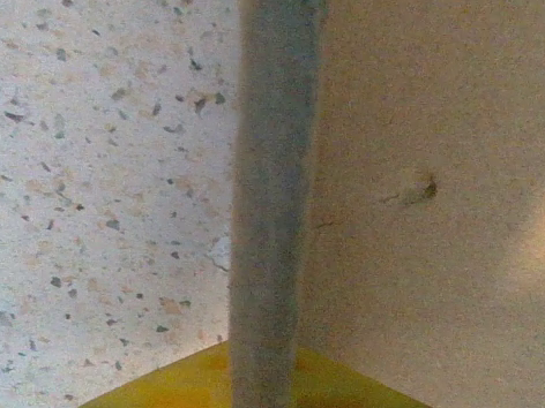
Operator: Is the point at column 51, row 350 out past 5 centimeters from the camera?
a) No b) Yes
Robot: b
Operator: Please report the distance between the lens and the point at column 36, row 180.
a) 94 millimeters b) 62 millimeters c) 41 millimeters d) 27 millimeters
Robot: a
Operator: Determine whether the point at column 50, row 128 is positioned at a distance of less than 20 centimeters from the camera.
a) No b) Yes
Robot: b
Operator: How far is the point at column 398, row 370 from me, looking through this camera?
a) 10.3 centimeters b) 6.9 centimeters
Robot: a
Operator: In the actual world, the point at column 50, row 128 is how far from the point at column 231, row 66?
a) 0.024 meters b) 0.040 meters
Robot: b
